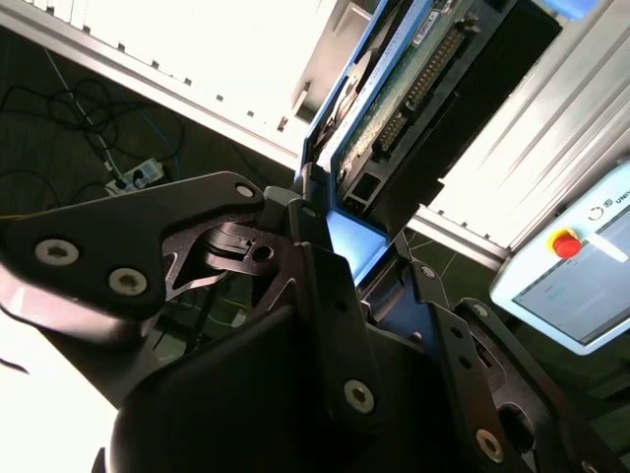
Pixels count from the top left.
Euclidean the control pendant @ (571, 277)–the disk @ (409, 83): 21 inches.
nearer to lens (the control pendant @ (571, 277) / the disk @ (409, 83)): The disk.
d(the surface at (159, 183), the surface at (542, 60)): 51 inches.
camera range gap the surface at (159, 183) over the surface at (316, 216): 52 inches.
